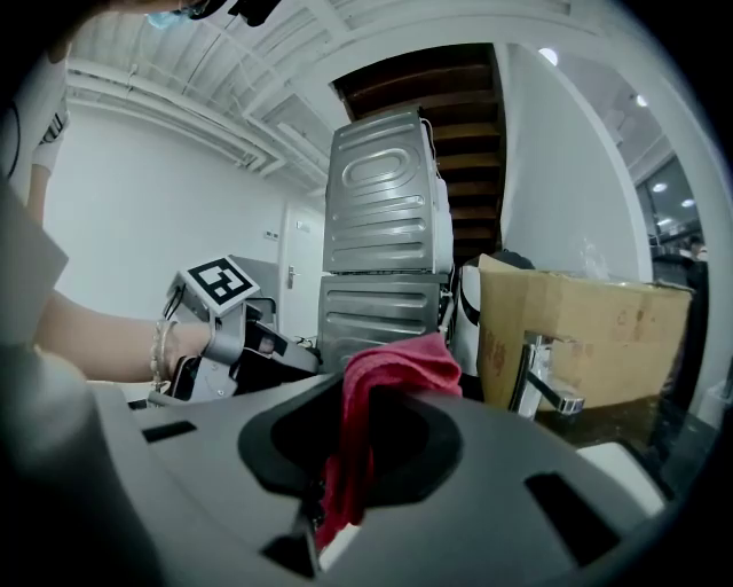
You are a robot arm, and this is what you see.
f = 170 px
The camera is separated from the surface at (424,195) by twenty-two inches.
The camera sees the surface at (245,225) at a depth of sixty-nine inches.
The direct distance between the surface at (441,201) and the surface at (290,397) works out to thirty-two inches.
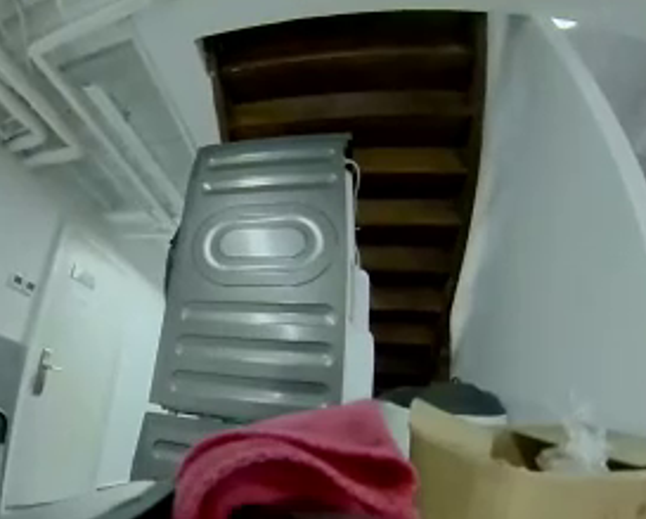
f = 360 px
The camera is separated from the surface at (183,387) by thirty inches.
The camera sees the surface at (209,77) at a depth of sixty-three inches.
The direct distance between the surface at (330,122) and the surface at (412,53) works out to nineteen inches.
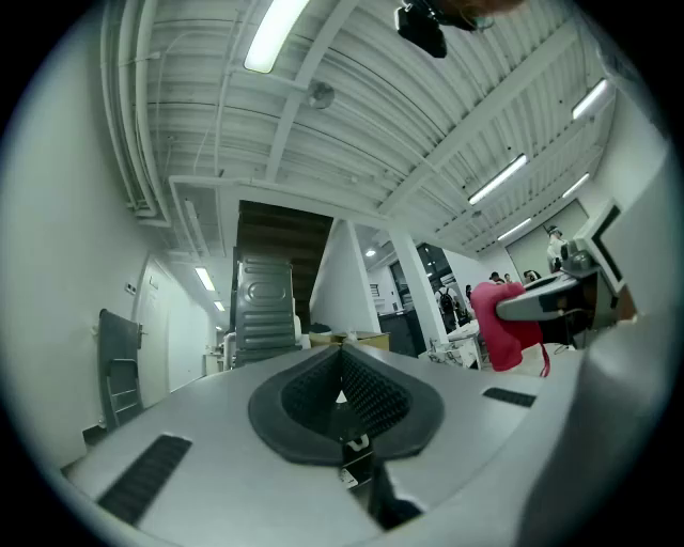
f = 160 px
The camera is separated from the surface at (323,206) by seventy-six inches.
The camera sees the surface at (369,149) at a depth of sixty-two inches.
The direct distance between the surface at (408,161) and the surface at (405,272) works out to sixty-one inches.
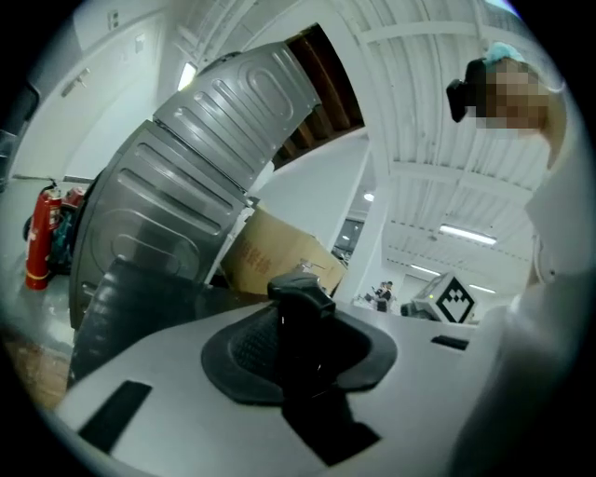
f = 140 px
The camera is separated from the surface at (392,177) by seventy-two inches.
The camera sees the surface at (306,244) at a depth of twenty-three inches.
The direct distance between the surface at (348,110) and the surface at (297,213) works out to fifty-six inches.
